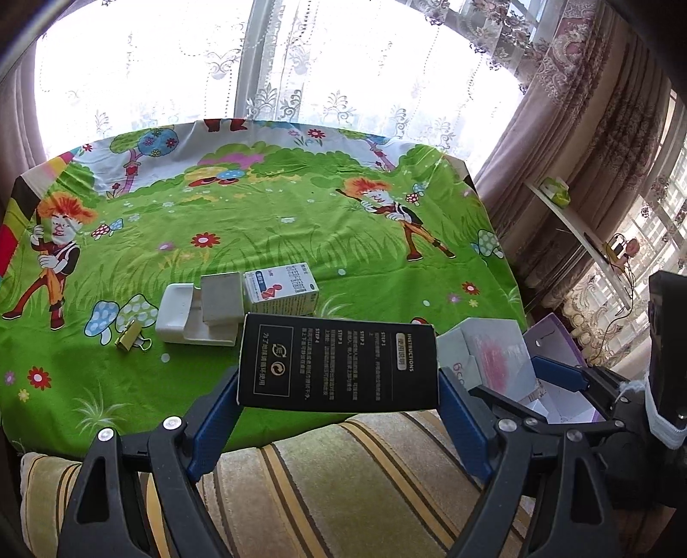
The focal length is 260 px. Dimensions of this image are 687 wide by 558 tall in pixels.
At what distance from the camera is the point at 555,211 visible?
28.18 inches

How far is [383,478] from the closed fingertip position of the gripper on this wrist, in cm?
8.0

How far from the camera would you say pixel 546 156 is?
734 mm

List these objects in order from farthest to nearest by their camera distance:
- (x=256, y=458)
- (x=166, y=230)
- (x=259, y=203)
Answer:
(x=259, y=203) → (x=166, y=230) → (x=256, y=458)

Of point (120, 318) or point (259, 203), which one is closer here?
point (120, 318)

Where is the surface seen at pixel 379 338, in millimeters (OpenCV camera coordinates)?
(17, 17, 107)

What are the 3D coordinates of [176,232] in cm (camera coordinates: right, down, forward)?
(-22.9, -9.1, 31.5)

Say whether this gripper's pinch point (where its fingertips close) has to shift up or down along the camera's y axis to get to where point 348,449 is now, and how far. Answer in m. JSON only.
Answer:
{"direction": "down", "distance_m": 0.067}

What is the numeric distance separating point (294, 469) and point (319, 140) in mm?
658

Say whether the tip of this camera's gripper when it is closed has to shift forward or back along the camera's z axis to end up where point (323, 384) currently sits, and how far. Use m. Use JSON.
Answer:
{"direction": "back", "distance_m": 0.034}

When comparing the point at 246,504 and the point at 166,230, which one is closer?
the point at 246,504

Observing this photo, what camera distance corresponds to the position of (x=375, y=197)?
0.498 m

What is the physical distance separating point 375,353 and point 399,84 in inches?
32.44

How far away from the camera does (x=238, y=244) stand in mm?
328

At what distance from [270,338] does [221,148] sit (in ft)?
1.856

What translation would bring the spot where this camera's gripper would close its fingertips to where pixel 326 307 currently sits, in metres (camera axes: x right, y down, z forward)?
(-0.013, -0.023, 0.169)

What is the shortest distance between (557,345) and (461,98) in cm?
83.0

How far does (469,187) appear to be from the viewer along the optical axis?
0.451m

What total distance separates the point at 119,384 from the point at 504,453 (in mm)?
288

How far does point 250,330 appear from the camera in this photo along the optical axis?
10.1 centimetres

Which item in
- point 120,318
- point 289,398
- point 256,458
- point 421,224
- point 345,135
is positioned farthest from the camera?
point 345,135

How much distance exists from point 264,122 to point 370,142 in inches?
11.31

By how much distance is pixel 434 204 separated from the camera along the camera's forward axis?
1.641 ft

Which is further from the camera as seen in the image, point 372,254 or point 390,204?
point 390,204

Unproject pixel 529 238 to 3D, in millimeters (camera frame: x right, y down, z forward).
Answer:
(1239, -381, 1364)

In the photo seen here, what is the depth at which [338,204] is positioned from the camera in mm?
447

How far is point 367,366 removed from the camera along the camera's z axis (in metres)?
0.102
